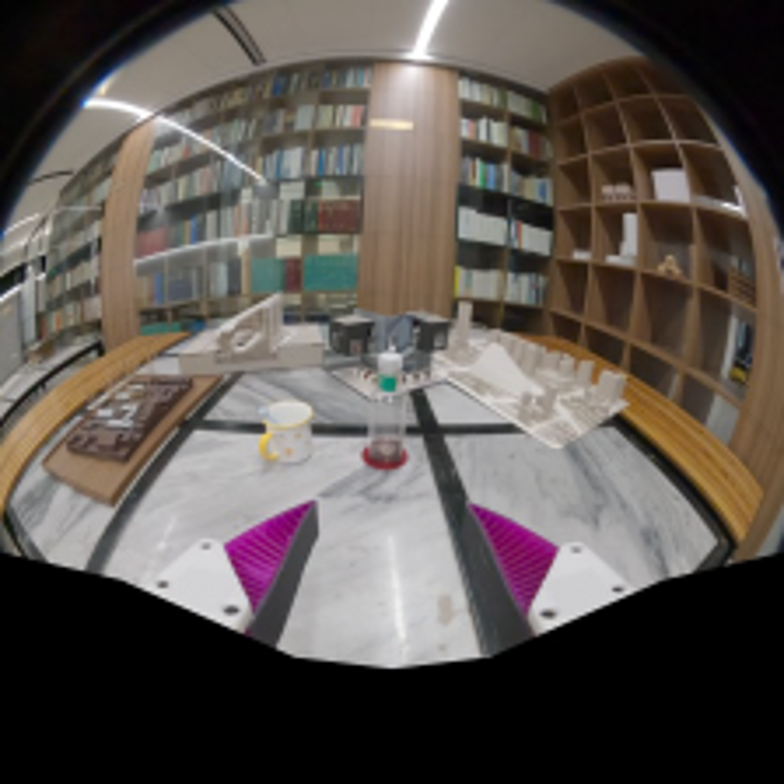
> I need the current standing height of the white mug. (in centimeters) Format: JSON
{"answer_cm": 8.7}
